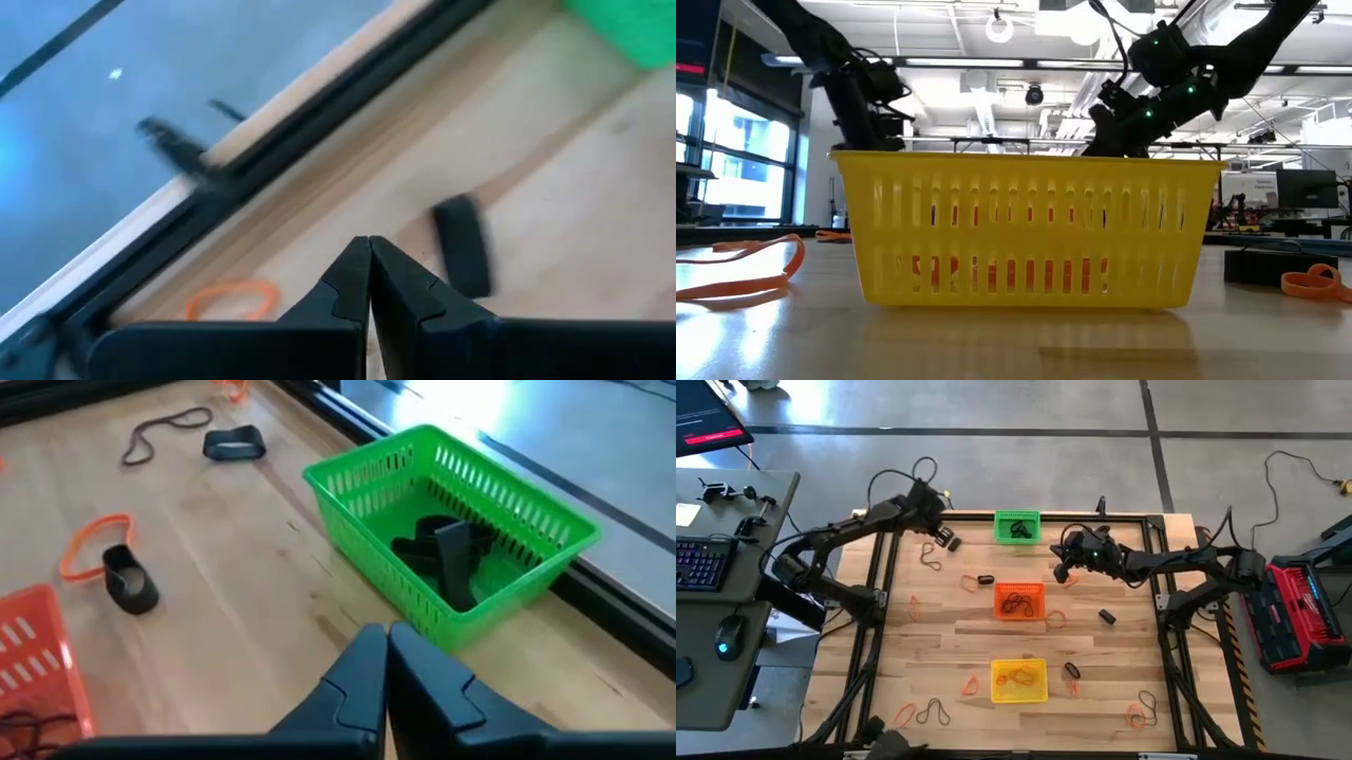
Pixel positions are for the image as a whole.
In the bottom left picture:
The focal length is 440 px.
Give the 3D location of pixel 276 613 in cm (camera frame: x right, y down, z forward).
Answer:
(-3.9, 2.8, 28.2)

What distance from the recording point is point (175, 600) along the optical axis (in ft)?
0.960

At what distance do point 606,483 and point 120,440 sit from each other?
187.7 centimetres

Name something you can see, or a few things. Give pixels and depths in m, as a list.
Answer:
- green basket (449, 532): 0.254 m

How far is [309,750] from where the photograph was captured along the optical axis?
0.034 m

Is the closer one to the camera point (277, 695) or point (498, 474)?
point (277, 695)

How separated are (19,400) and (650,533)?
5.979 feet

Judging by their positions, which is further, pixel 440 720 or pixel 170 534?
pixel 170 534

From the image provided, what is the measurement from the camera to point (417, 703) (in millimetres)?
73

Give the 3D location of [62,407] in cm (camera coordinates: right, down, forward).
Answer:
(-30.2, -17.7, 48.5)

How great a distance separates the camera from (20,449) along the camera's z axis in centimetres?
43.5

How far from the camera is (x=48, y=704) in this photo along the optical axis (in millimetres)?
240

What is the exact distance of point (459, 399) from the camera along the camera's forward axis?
2341 millimetres

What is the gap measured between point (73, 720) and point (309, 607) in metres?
0.141

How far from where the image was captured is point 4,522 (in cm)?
35.5

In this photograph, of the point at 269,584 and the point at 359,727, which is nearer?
the point at 359,727

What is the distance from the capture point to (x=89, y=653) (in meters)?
0.266

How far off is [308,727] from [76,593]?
0.297 metres
